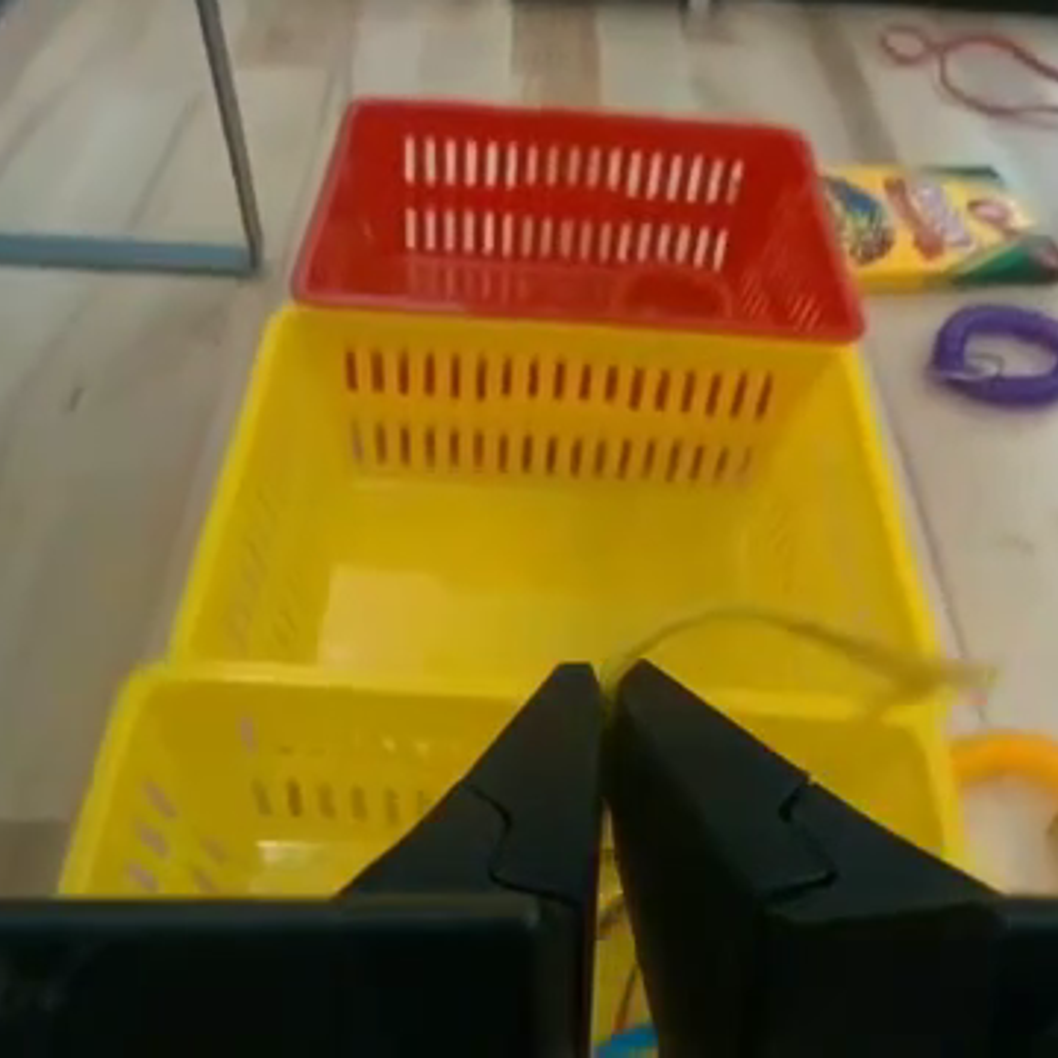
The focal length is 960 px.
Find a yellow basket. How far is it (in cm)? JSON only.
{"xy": [512, 489], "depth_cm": 28.5}
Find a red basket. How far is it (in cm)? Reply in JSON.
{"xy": [559, 216], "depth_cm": 33.9}
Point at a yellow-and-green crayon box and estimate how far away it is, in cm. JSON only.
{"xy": [938, 230], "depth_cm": 36.6}
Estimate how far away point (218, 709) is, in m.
0.180
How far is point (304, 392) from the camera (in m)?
0.251
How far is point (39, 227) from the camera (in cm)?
35.8
